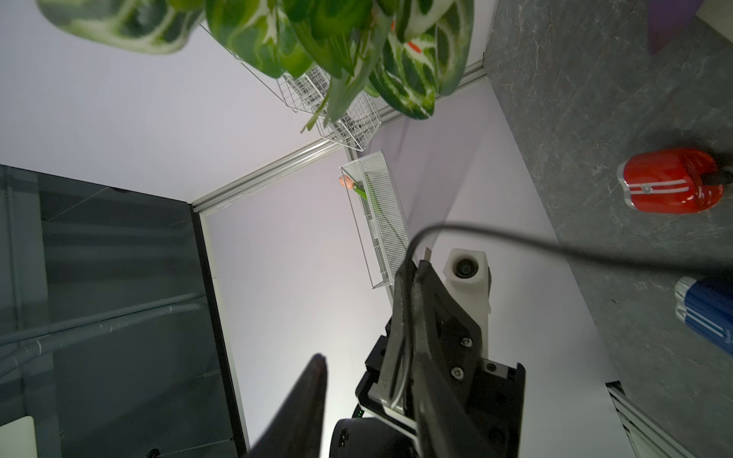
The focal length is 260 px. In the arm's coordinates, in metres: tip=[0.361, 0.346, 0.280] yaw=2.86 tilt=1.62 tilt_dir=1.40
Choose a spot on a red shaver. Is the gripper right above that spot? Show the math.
Red shaver: pixel (671, 182)
Going straight down, the gripper lands at: (416, 357)
Gap right in the image ~ 0.109 m
Gap up in the image ~ -0.152 m (as if seen from straight overhead; perspective puts the point's pixel above the landing spot)
Image right, in the arm's axes = (cos(yaw), sin(yaw)) = (cos(2.86), sin(2.86)) = (-0.961, 0.278)
Image up, in the arm's axes = (-sin(yaw), cos(yaw)) = (-0.278, -0.961)
Move = gap right * image right + gap up * image up = 0.109 * (-0.961, 0.278) + (-0.152) * (-0.278, -0.961) = (-0.062, 0.176) m
Target = tip + move = (0.361, 0.346) + (-0.062, 0.176) = (0.299, 0.522) m
Distance to move = sqrt((-0.062)**2 + 0.176**2) = 0.187 m
Lined up (within 0.02 m)? 0.187 >= 0.02, so no
